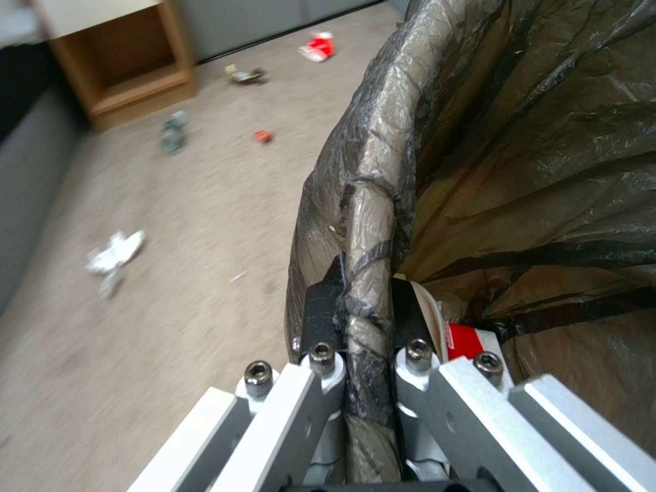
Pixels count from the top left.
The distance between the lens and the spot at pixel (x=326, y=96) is 1.086 metres.
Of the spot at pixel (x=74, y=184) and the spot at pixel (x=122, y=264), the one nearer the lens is the spot at pixel (x=122, y=264).
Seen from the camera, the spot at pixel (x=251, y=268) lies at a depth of 0.700 metres.
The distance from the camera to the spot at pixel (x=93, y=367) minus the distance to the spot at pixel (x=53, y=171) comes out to -0.428 metres.
